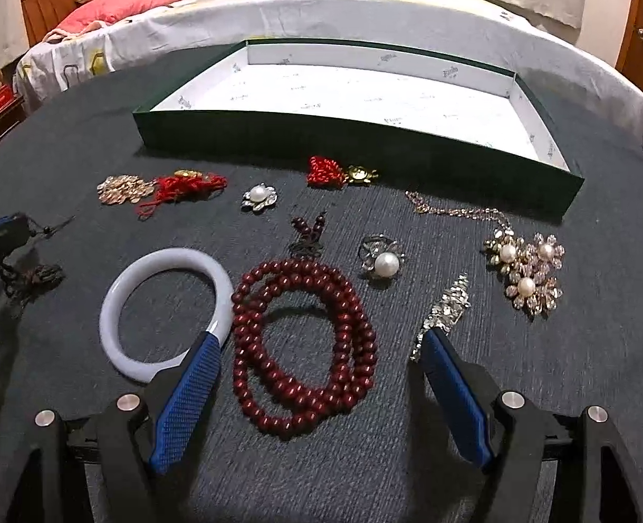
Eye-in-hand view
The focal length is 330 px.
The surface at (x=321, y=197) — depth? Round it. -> 0.18 m
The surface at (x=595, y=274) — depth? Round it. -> 0.15 m
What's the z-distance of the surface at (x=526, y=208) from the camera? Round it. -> 0.18 m
